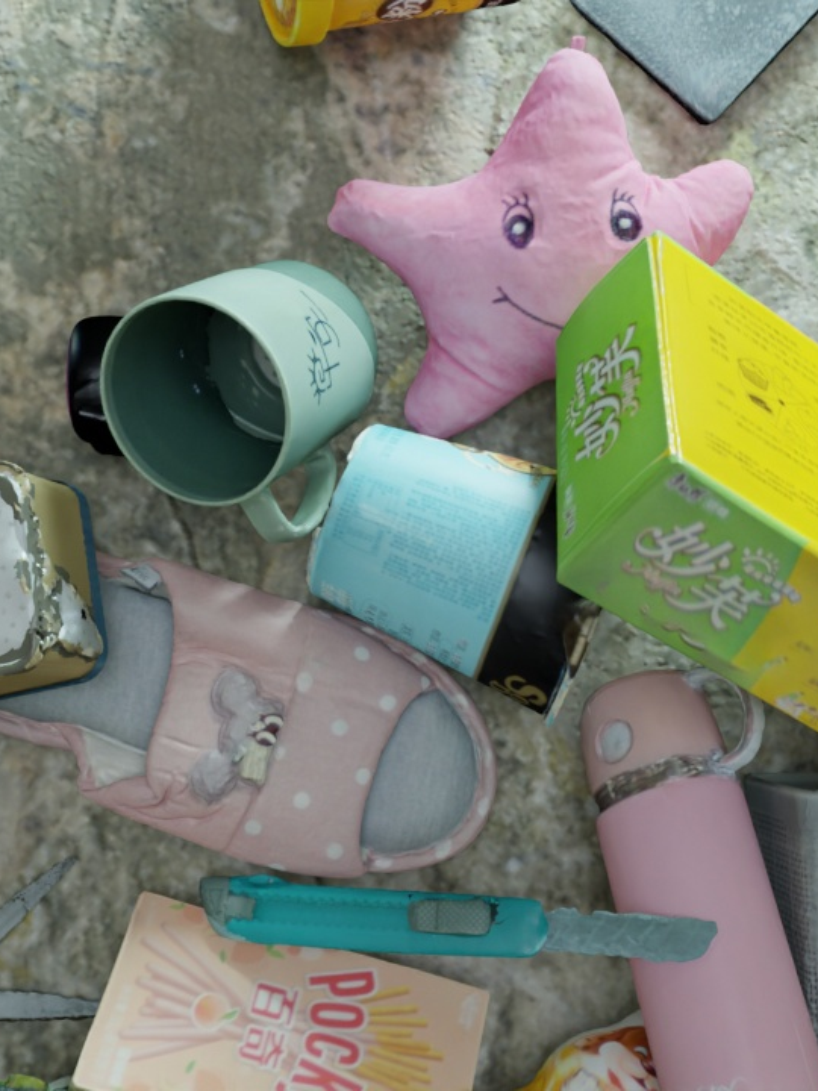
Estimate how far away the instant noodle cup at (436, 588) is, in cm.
59.3
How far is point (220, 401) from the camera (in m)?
0.540
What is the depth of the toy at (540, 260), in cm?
62.2
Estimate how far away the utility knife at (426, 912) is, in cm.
55.9
